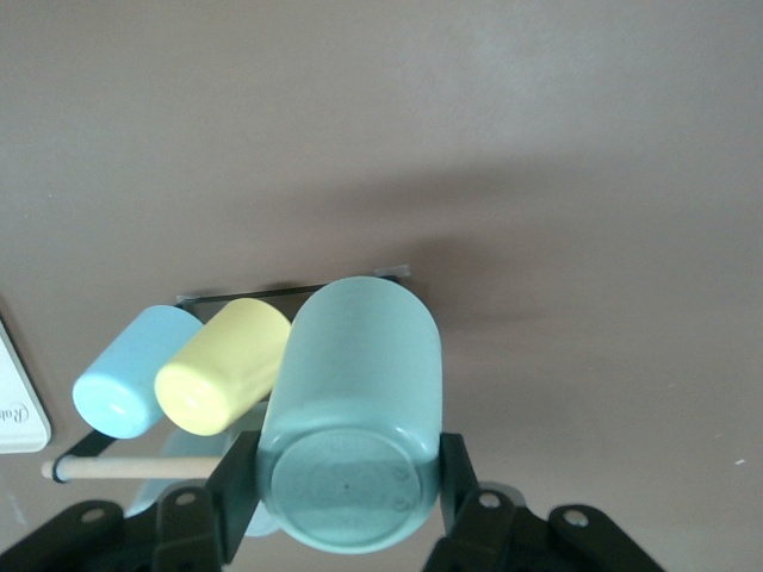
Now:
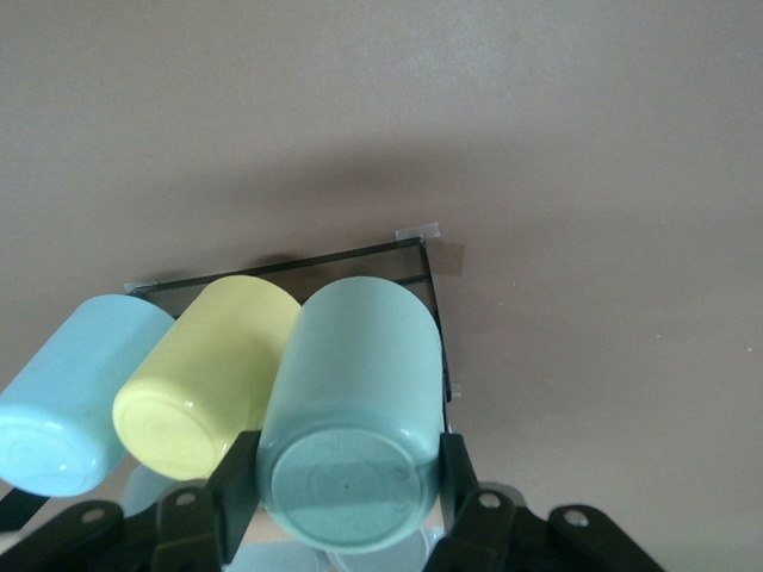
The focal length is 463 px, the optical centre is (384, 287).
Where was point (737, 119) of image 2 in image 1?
[644, 198]
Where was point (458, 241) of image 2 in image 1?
[424, 279]
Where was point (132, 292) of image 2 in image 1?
[181, 303]
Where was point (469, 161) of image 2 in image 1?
[432, 219]
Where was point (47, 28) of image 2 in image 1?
[136, 114]
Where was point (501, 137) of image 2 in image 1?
[457, 203]
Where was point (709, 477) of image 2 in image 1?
[642, 493]
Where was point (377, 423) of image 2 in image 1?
moved
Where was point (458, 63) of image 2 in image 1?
[423, 147]
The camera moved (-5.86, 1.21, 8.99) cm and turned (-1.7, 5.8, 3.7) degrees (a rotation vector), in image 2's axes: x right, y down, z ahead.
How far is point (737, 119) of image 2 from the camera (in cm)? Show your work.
In image 1: (644, 198)
Lens distortion: small
With the camera's turn undone = (644, 198) rotated by (1.7, -5.8, -3.7) degrees = (581, 174)
Disparity in x = 581 - 737 = -156 px
Pixels from centre = 581 - 384 = 197 px
Depth = (focal length · move right - pixels from centre · move ahead) / disparity = (463 · (-5.86) - 197 · 8.99) / (-156) = (-2713.18 - 1771.03) / (-156) = -4484.21 / (-156) = 28.7 cm
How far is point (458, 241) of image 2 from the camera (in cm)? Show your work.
In image 1: (424, 279)
Lens distortion: small
With the camera's turn undone = (424, 279) rotated by (1.7, -5.8, -3.7) degrees = (376, 264)
Disparity in x = 376 - 458 = -82 px
Pixels from centre = 376 - 384 = -8 px
Depth = (focal length · move right - pixels from centre · move ahead) / disparity = (463 · (-5.86) - (-8) · 8.99) / (-82) = (-2713.18 - (-71.92)) / (-82) = -2641.26 / (-82) = 32.2 cm
